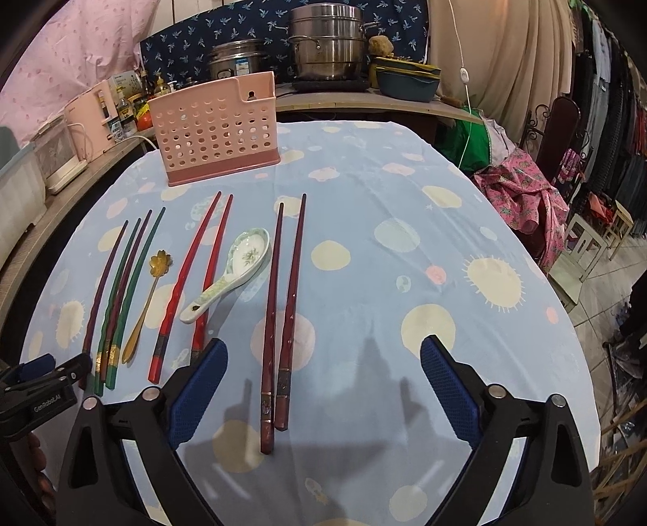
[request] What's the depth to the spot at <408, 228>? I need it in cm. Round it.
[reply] 24
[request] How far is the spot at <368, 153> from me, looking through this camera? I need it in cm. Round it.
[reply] 37
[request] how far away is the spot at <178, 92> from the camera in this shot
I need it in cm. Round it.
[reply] 22
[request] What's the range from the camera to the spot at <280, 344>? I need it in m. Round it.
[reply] 0.17
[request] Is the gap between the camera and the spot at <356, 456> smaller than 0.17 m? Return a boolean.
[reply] true
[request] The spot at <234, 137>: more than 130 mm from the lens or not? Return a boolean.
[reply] true
